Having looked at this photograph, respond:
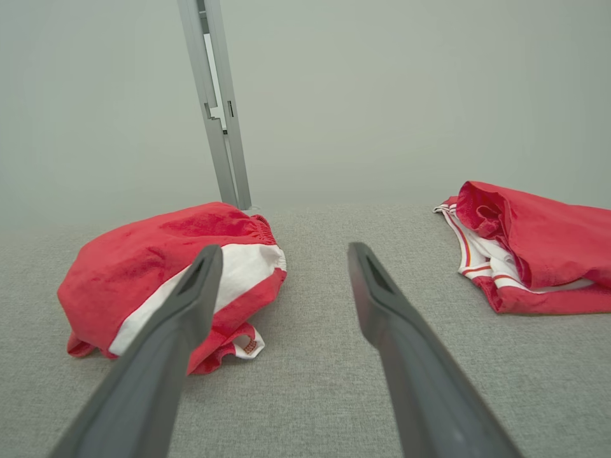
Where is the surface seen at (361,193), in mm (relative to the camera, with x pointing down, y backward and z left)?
(-88, -791, -137)

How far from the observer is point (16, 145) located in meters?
0.721

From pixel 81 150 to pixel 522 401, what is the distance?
92.4 centimetres

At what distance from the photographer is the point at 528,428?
193mm

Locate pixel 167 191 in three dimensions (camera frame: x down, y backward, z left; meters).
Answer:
(-0.098, -0.786, 0.358)

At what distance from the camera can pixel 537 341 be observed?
246mm

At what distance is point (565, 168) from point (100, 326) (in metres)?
0.950

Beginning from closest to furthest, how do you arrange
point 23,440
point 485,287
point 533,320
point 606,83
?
point 23,440
point 533,320
point 485,287
point 606,83

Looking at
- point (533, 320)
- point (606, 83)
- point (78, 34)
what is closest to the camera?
point (533, 320)

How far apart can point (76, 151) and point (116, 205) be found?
0.164m

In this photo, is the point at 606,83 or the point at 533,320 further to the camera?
the point at 606,83

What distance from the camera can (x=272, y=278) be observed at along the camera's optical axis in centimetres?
23.4

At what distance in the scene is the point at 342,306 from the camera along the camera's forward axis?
281mm

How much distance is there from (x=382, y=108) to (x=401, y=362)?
705mm

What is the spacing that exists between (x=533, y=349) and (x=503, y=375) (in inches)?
1.47

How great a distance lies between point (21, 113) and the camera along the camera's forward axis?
684 mm

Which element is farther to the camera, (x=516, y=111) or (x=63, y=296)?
(x=516, y=111)

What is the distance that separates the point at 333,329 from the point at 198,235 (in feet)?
0.435

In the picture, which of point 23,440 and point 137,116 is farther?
point 137,116

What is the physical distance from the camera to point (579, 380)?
0.218m

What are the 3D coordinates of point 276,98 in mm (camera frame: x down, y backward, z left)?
(-286, -684, 63)

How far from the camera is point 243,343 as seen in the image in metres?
0.236

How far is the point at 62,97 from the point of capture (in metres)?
0.672
